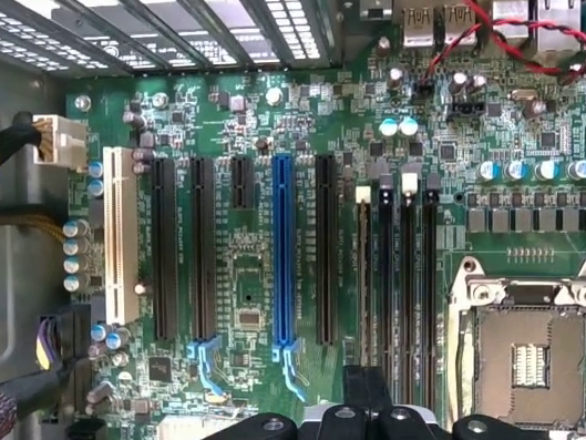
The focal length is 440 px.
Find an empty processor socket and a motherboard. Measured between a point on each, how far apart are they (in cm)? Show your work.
Empty processor socket: at (528, 359), depth ≈ 20.5 cm
Motherboard: at (253, 276), depth ≈ 21.8 cm
Offset in the image plane ≈ 13.8 cm
Depth offset = 21.8 - 20.5 = 1.3 cm
Distance = √(offset in the image plane² + depth offset²) = √(13.8² + 1.3²) = 13.9 cm
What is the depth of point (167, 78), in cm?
21.9
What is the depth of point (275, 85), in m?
0.215
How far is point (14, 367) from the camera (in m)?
0.201
